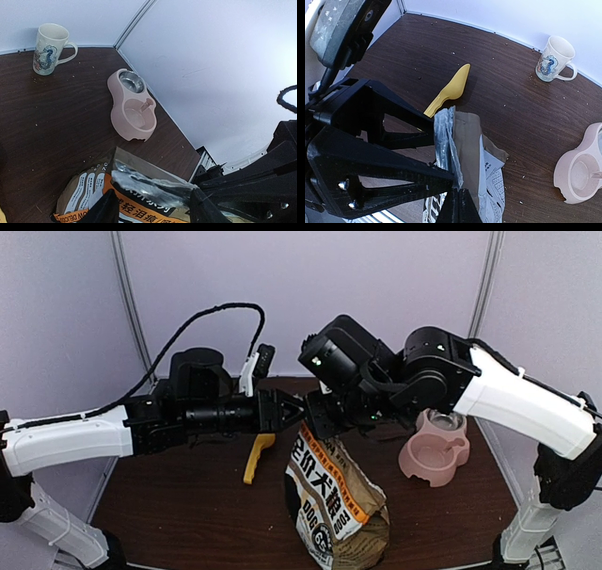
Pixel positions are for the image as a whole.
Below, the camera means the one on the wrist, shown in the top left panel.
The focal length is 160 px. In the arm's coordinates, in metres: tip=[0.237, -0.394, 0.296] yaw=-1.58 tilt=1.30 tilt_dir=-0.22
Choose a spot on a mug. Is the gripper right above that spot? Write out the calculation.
Mug: pixel (48, 48)
Where the gripper would land: (154, 196)
Gap right in the image ≈ -0.226 m
Gap up in the image ≈ 0.321 m
Image right, in the arm's axes = (cos(yaw), sin(yaw)) = (cos(-1.58), sin(-1.58)) = (-0.009, -1.000)
Image up, in the arm's axes = (-sin(yaw), cos(yaw)) = (1.000, -0.009)
Move = gap right × image right + gap up × image up = -0.226 × (-0.009, -1.000) + 0.321 × (1.000, -0.009) = (0.323, 0.223) m
Goal = tip + move = (0.237, -0.394) + (0.323, 0.223) = (0.560, -0.171) m
Length of the move = √(0.323² + 0.223²) = 0.393 m
Lined up (within 0.02 m)? 0.393 ≥ 0.02, so no
